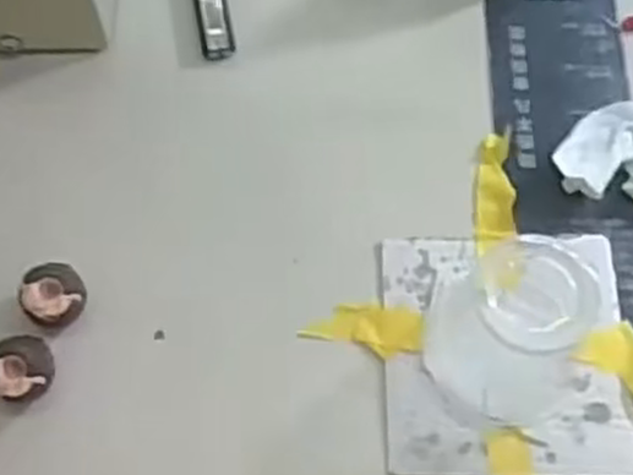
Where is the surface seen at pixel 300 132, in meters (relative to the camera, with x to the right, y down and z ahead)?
(-0.007, -0.045, 0.409)

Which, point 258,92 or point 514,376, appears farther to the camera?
point 258,92

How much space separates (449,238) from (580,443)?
0.295 feet

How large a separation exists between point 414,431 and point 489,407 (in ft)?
0.094

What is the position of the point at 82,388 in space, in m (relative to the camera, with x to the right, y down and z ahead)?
(-0.089, 0.057, 0.360)

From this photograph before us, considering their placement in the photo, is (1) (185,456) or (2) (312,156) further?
(2) (312,156)

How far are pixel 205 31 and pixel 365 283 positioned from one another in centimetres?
13.5

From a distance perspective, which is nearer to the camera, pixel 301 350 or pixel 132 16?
pixel 301 350

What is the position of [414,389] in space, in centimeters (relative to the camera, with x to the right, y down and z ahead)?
(3.6, 5.6, 35.9)

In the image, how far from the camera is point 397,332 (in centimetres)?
36.8

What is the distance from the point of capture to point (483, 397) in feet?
1.170

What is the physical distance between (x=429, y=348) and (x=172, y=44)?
0.585ft

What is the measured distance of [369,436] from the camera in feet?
1.165

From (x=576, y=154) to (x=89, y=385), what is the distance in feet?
0.698

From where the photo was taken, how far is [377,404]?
0.359 metres

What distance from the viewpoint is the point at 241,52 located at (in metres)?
0.424

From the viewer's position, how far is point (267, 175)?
0.400m

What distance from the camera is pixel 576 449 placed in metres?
0.352

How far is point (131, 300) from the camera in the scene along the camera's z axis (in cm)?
37.5

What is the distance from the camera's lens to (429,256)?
38.0 centimetres

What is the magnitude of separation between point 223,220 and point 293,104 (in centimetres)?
6.3
